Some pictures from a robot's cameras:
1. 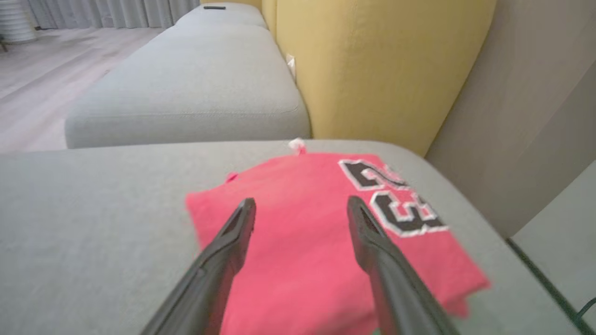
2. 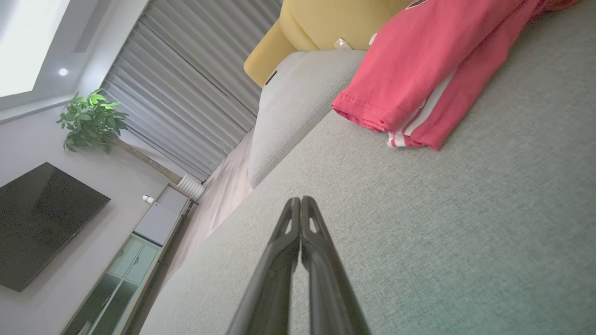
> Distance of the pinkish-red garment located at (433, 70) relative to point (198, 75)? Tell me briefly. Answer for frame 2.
From point (198, 75) to the pinkish-red garment located at (433, 70) it is 400.2 cm.
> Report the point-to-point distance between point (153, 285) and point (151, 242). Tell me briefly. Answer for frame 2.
Taking depth into account, point (153, 285) and point (151, 242) are 45.8 cm apart.
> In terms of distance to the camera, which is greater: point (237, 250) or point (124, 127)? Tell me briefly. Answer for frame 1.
Of point (237, 250) and point (124, 127), the more remote from the camera is point (124, 127).
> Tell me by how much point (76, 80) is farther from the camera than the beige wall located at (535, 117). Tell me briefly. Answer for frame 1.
The range offset of point (76, 80) beyond the beige wall located at (535, 117) is 107.4 cm.
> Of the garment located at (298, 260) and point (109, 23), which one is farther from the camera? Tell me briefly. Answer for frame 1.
Depth comparison of point (109, 23) and the garment located at (298, 260): the farther is point (109, 23).
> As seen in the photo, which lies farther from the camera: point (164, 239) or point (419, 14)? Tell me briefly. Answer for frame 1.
As for point (164, 239) and point (419, 14), the farther away is point (419, 14).
